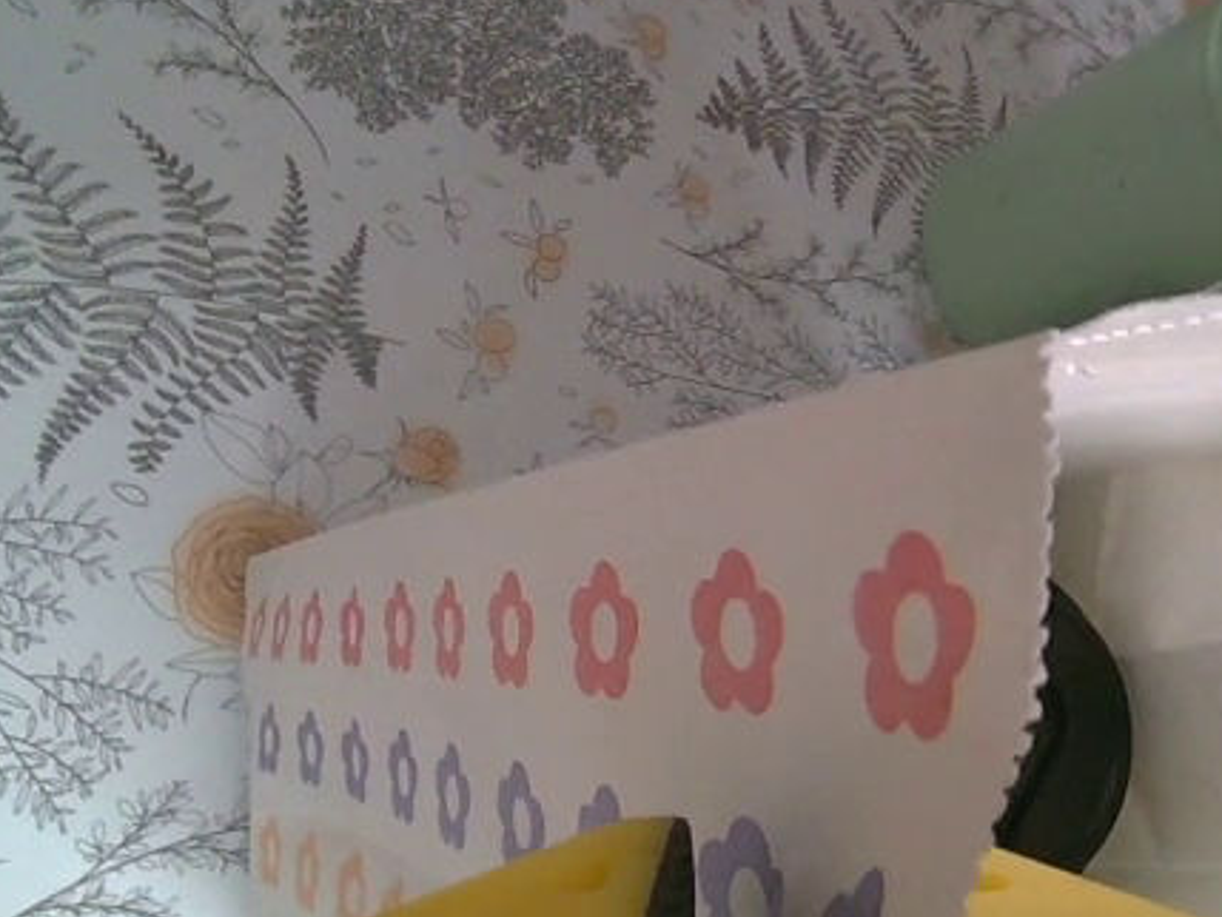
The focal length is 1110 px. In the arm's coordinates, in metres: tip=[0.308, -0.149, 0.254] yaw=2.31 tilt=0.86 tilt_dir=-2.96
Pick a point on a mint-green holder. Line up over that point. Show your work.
Mint-green holder: at (1160, 177)
Where the gripper would land: (771, 869)
Error right in the image ≈ 0.219 m
Error up in the image ≈ 0.181 m
Image right, in the arm's axes = (cos(yaw), sin(yaw)) = (cos(2.31), sin(2.31)) = (-0.674, 0.739)
Image up, in the arm's axes = (-sin(yaw), cos(yaw)) = (-0.739, -0.674)
Move = error right * image right + error up * image up = 0.219 * (-0.674, 0.739) + 0.181 * (-0.739, -0.674) = (-0.281, 0.040) m
Target = tip + move = (0.308, -0.149) + (-0.281, 0.040) = (0.027, -0.109) m
Distance to move = sqrt((-0.281)^2 + 0.040^2) = 0.284 m
Lined up before moving (within 0.02 m)? 0.284 >= 0.02, so no
